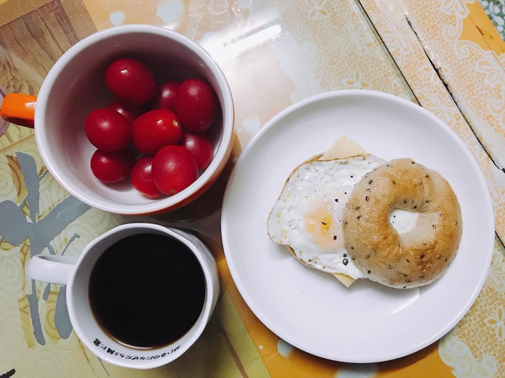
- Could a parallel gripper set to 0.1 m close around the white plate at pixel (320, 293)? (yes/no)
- No.
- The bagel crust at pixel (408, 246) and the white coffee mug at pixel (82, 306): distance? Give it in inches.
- 9 in.
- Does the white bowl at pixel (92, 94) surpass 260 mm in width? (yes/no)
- No.
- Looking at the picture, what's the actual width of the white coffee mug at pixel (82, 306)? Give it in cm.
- 10 cm.
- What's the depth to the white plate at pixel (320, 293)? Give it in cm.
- 46 cm.
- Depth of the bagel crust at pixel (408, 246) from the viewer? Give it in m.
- 0.42 m.
